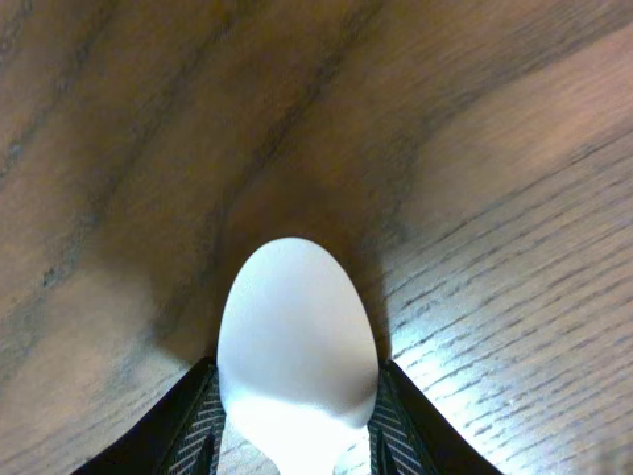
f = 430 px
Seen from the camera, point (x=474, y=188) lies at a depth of 3.3 in.
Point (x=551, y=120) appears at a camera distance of 3.1 in.
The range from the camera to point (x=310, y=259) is 3.3 in.
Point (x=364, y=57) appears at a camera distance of 2.9 in.
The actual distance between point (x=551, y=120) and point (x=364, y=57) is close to 1.4 in.
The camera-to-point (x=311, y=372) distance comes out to 3.4 in.
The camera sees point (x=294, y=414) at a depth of 3.5 in.
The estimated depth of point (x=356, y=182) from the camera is 3.2 in.
